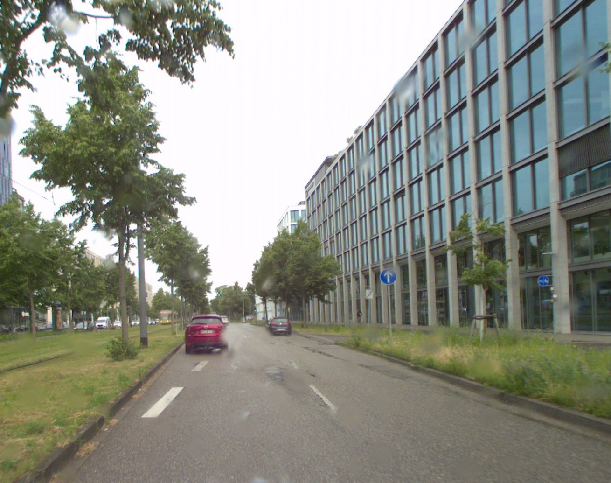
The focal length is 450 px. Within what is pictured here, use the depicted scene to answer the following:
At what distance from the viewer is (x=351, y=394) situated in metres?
8.63

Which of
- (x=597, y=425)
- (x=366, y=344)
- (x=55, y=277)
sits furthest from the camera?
(x=55, y=277)

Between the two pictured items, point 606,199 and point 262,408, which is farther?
point 606,199

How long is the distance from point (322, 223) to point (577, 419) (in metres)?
76.0

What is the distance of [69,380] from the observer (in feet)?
29.5

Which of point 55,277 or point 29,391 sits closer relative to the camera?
point 29,391

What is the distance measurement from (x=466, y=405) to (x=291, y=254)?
38.7 m

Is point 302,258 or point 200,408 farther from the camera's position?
point 302,258

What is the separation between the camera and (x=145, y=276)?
19.6m

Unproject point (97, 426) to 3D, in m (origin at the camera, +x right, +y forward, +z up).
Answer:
(-2.74, 5.32, -2.38)

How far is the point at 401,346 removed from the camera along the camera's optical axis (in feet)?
51.3

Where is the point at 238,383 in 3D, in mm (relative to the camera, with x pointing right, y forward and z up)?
(-1483, 9668, -3090)

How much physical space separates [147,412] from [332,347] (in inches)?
584

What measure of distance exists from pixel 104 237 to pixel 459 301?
32.0 metres

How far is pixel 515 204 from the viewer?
3442 centimetres

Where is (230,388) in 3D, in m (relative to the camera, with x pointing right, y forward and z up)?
(-1.54, 8.93, -2.97)

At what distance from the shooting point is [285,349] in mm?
20033

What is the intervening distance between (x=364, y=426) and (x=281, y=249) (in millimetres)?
49537

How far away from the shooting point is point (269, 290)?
217ft

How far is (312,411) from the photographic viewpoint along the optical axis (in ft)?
22.9

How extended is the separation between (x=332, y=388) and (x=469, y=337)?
8335 mm

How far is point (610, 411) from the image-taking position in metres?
6.52

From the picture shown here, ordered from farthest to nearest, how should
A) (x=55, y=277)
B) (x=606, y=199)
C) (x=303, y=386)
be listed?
1. (x=55, y=277)
2. (x=606, y=199)
3. (x=303, y=386)
